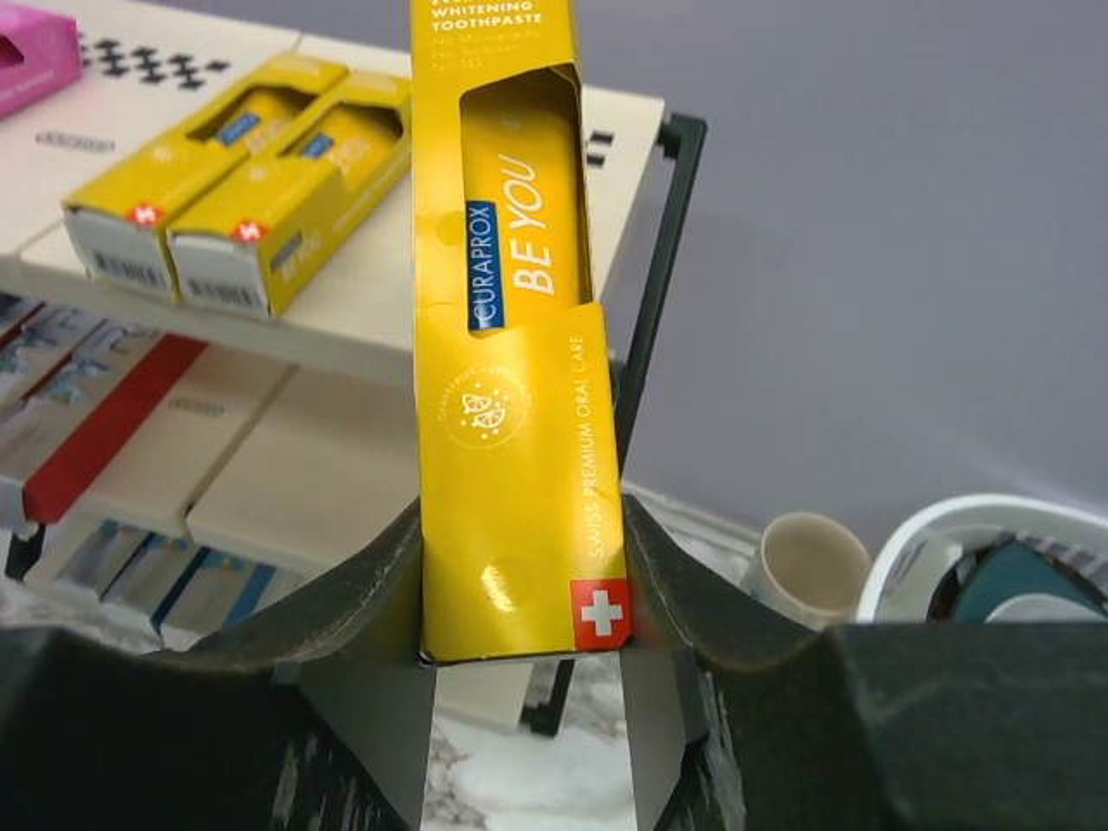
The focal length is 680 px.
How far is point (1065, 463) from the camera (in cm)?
54.9
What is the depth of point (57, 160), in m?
0.317
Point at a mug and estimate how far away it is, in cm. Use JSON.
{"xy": [809, 570], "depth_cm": 58.7}
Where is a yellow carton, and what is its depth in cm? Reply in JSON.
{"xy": [525, 572], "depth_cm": 11.1}
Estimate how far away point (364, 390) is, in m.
0.510
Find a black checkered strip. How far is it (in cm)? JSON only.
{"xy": [156, 68], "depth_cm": 38.5}
